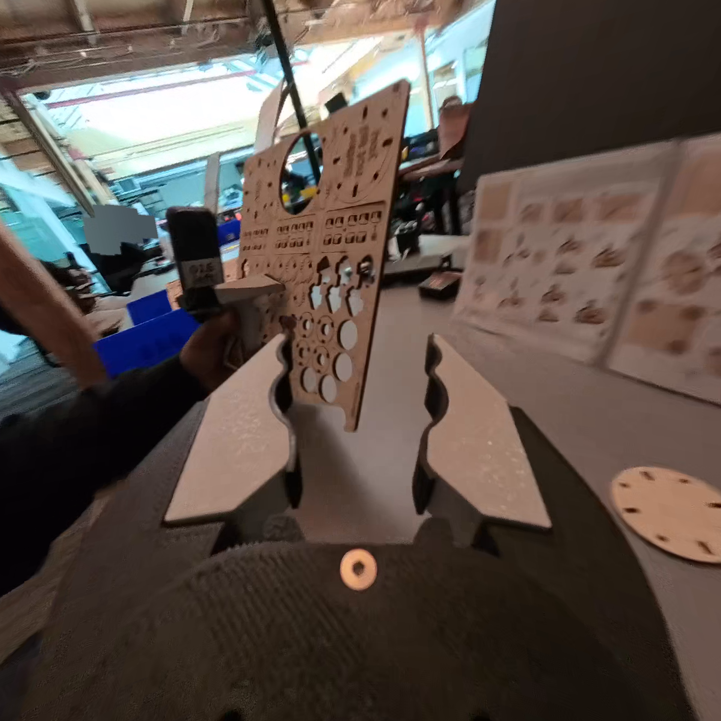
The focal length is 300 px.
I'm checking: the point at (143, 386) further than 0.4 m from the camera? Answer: No.
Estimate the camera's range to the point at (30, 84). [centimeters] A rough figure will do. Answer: Roughly 392 cm.
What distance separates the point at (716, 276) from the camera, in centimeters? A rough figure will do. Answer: Looks like 20 cm.
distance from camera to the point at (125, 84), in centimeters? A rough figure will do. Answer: That's 459 cm.
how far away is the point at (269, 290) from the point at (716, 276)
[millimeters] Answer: Close to 305 mm.
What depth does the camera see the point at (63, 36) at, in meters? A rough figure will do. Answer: 3.69 m or so.
